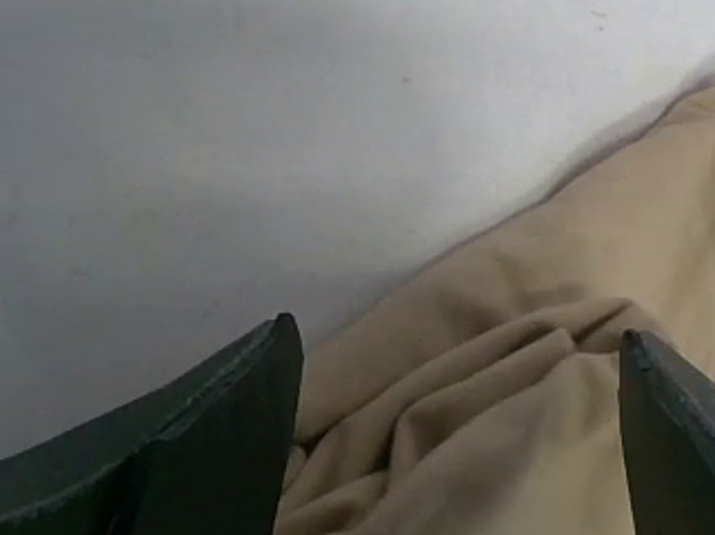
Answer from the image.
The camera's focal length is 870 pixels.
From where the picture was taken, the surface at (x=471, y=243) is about 210 mm away.
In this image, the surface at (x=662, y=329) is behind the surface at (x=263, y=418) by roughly 80 mm.
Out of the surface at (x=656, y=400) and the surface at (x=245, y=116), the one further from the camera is the surface at (x=245, y=116).
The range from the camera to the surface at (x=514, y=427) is 180 mm.
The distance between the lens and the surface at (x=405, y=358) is 192 mm.
